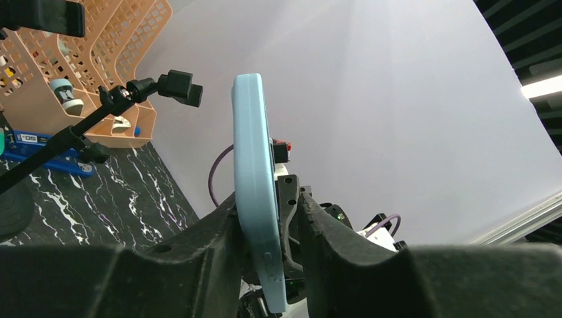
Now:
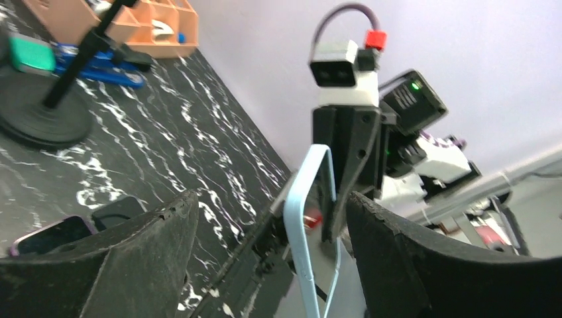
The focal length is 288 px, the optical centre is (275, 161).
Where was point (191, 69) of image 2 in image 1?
[142, 161]
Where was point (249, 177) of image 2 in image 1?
hidden
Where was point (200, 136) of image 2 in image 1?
[144, 230]
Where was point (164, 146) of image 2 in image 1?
[106, 241]
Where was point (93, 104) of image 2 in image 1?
[37, 193]
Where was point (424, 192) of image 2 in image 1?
hidden
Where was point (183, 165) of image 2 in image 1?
hidden
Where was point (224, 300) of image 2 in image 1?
out of view
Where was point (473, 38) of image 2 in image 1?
[388, 158]
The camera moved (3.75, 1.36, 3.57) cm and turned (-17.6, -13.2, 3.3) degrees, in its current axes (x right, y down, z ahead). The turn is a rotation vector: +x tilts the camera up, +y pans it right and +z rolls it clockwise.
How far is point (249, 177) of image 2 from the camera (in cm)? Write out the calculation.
Match in image 1: hidden, so can't triangulate
Depth by eye ≈ 66.7 cm
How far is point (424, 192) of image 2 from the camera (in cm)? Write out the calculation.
Match in image 1: hidden, so can't triangulate
Depth by eye ≈ 56.3 cm
